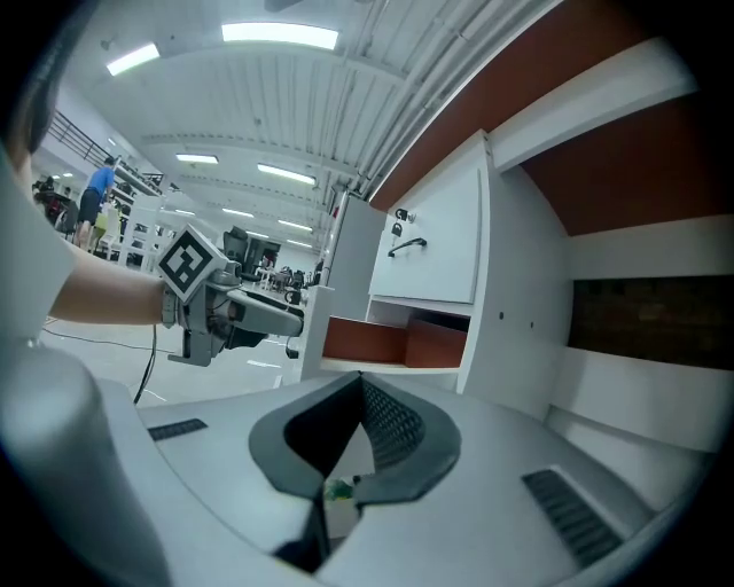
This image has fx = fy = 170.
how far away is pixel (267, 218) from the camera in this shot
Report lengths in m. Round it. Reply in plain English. The z-distance from the camera to pixel (267, 218) is 3.84 m.
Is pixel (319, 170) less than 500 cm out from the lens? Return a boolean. true
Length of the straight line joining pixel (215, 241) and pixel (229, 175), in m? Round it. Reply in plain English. The straight-line distance between pixel (215, 241) and pixel (229, 175) is 3.36 m.
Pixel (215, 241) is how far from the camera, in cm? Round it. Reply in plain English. Pixel (215, 241) lies at roughly 140 cm from the camera.
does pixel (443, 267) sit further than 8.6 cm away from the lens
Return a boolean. true
